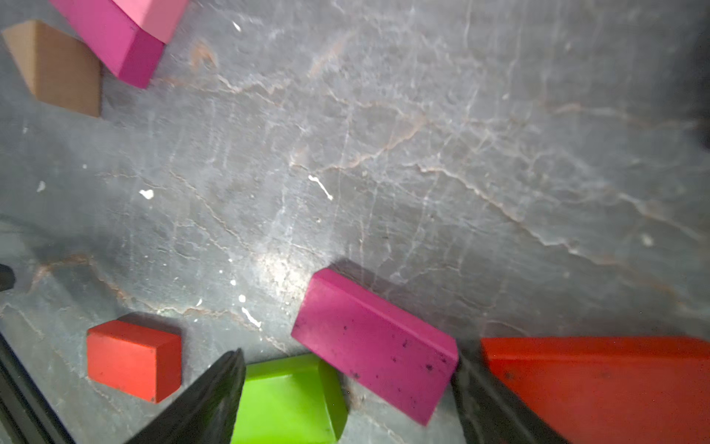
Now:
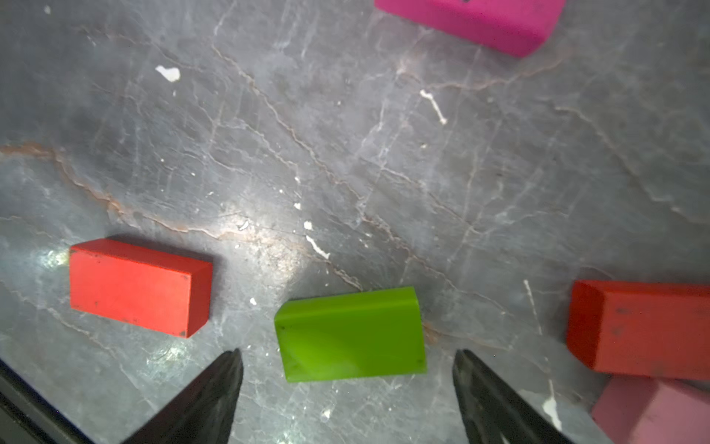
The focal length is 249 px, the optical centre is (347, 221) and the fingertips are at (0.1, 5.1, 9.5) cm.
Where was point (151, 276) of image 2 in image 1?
[131, 351]
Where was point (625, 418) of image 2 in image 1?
out of view
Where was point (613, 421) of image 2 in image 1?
out of view
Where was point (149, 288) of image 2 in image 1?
[130, 361]
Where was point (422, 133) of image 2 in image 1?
[316, 210]
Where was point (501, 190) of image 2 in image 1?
[390, 252]
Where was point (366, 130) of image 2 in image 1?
[273, 214]
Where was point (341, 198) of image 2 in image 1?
[263, 272]
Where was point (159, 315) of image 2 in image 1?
[138, 383]
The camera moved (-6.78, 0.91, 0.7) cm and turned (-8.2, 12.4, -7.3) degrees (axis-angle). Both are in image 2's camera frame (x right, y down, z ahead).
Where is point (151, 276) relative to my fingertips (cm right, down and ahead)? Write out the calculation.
Same point in image 1: (131, 351)
Lens distortion: small
Without the rotation = (131, 351) rotated by (8.2, -12.4, 7.3) degrees = (16, 299)
Shift in x = 16 - 151 = -135 px
Pixels from centre = 16 - 347 = -331 px
Depth = (focal length · move right - pixels from centre · move ahead) / shift = (249 · (-6.78) - (-331) · 0.7) / (-135) = (-1688.22 - (-231.7)) / (-135) = -1456.52 / (-135) = 10.8 cm
Right of the camera ≈ -8.5 cm
Down from the camera ≈ 2.2 cm
Offset = (right, down, depth) - fingertips = (-8.5, 2.2, 10.8) - (0.1, 5.1, 9.5) = (-8.6, -2.9, 1.3) cm
Would the fingertips close on that exact spot? no
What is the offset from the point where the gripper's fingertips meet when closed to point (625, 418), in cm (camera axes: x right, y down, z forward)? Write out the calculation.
Same point in image 1: out of view, so can't triangulate
Depth ≈ 9.4 cm
Right of the camera ≈ 10.5 cm
Down from the camera ≈ 7.0 cm
Offset = (right, down, depth) - fingertips = (10.5, 7.0, 9.4) - (0.1, 5.1, 9.5) = (10.4, 1.9, -0.1) cm
Would the fingertips close on that exact spot? no
